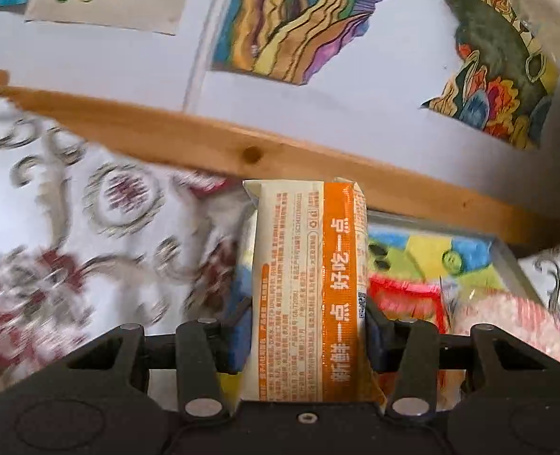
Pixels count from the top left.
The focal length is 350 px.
camera range to the spot at column 472, row 105 - 445 millimeters.
3D distance between the spot at column 421, row 435 and the spot at column 141, row 313 - 227 millimeters.
the spot at column 236, row 269-the spot at column 330, row 54 closer to camera - The spot at column 236, row 269.
the spot at column 141, row 313 depth estimate - 238 millimeters.
the spot at column 330, row 133 camera depth - 459 millimeters.
viewer distance to the spot at column 211, row 389 - 67 millimeters.
d(the spot at column 236, row 269, the spot at column 472, row 105) - 407 millimeters.
